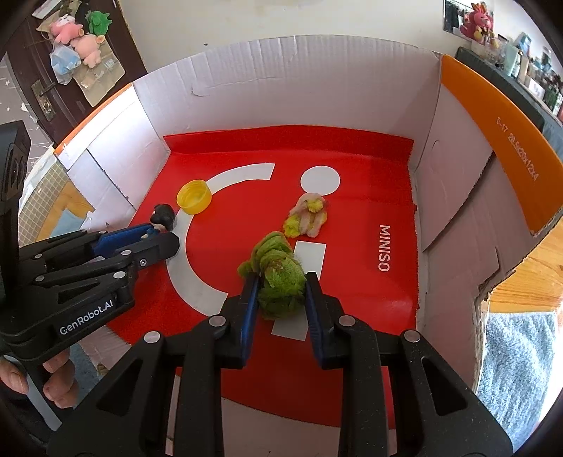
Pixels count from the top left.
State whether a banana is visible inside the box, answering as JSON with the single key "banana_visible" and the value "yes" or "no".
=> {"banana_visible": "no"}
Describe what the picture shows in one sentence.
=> A box with a red printed base and pale sides holds a few small colourful objects, with black gripper jaws reaching in from below and a black device at the left.
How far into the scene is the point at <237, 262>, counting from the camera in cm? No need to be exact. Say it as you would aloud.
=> Fourteen centimetres
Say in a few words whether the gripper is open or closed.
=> Partly closed, around a green object
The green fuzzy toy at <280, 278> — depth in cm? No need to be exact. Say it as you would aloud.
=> Ten centimetres
